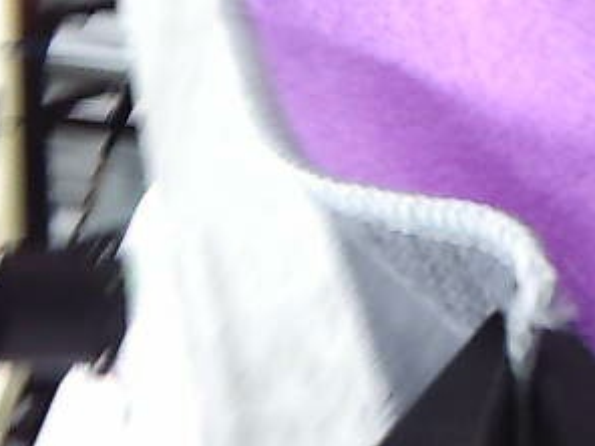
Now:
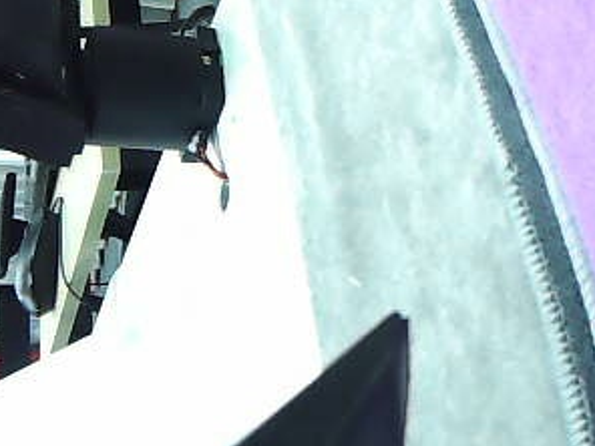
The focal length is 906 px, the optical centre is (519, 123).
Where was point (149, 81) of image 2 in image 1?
[55, 308]
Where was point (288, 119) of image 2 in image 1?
[189, 347]
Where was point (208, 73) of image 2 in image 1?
[112, 299]
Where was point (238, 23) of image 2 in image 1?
[146, 248]
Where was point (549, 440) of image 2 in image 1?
out of view
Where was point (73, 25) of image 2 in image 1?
out of view
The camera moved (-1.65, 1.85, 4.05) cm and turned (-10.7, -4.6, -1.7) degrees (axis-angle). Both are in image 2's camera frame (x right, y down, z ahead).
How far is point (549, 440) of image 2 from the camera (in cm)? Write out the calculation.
In image 1: out of view, so can't triangulate
Estimated depth: about 20.9 cm
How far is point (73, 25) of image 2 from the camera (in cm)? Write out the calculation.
In image 1: out of view, so can't triangulate
Estimated depth: about 43.2 cm
